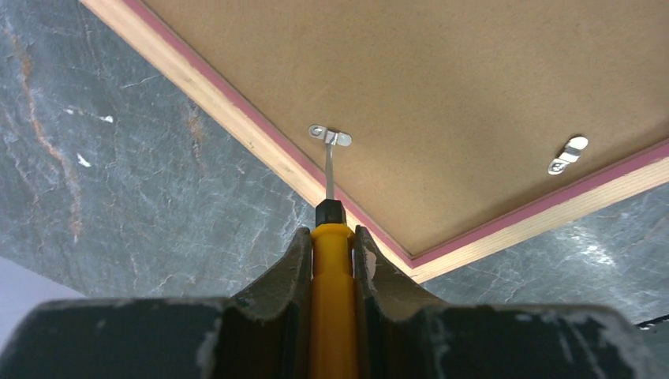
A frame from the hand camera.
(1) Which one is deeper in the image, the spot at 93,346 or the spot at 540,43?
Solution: spot at 540,43
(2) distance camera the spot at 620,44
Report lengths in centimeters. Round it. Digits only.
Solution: 14
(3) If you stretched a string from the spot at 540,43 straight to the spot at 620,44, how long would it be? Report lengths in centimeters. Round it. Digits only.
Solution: 3
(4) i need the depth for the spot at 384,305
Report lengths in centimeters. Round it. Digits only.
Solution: 7
